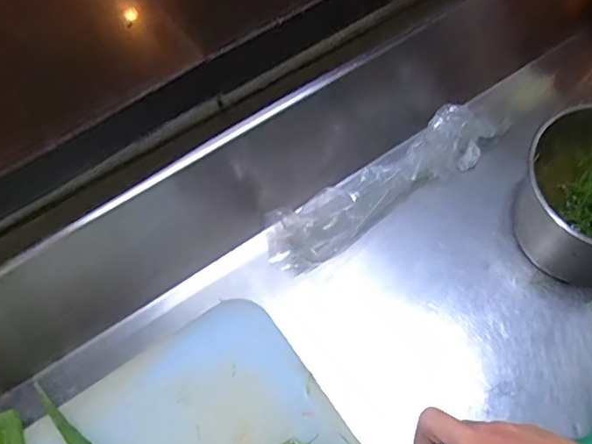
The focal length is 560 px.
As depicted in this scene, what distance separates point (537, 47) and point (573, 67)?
0.179ft

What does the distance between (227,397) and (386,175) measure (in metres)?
0.263

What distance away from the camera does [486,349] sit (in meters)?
0.514

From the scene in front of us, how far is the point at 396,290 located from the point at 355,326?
0.190ft

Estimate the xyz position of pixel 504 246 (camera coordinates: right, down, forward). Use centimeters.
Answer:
(21.5, 2.5, 55.3)

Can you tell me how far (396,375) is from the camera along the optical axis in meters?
0.552

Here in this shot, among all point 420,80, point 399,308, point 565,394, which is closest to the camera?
point 565,394

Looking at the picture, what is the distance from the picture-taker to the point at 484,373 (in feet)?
1.661

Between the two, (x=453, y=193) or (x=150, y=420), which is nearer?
(x=150, y=420)

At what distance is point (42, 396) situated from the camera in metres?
0.499

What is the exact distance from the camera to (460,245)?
21.95 inches

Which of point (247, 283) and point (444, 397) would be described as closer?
point (444, 397)

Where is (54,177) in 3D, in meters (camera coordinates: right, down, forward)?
(-0.343, -0.063, 0.854)

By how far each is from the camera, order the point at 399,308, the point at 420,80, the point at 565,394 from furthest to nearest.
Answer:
the point at 420,80, the point at 399,308, the point at 565,394

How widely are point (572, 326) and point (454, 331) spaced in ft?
0.366

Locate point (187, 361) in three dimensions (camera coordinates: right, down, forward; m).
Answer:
(-0.095, 0.125, 0.510)

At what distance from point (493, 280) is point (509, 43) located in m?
0.373

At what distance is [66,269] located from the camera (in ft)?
1.978

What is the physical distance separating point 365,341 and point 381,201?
146 millimetres

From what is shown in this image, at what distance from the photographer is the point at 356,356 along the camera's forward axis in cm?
56.9

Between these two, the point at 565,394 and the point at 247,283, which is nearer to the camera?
the point at 565,394

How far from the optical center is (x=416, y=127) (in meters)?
0.625

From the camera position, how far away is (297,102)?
0.595 meters
